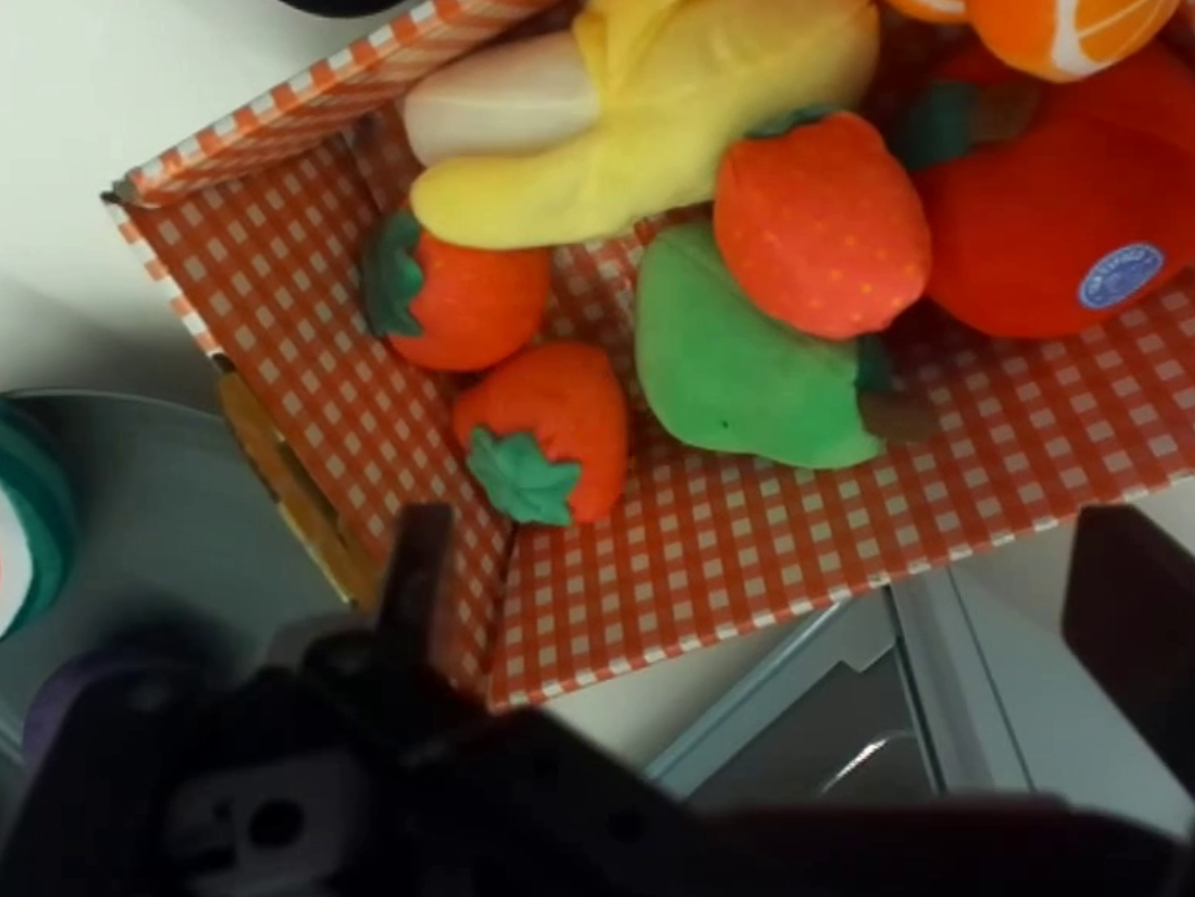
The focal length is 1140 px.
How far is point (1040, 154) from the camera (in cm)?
26.5
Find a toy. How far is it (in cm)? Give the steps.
Position in the image: (728, 55)
Edge pixels: (583, 13), (704, 199)
Size in the image = sqrt((704 - 583)**2 + (199 - 13)**2) = 222 px
True size ~ 5.6 cm
Depth = focal length * true size / size in the image = 1140 * 5.6 / 222 = 28.8 cm
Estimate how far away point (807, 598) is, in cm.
29.9
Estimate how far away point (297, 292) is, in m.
0.312
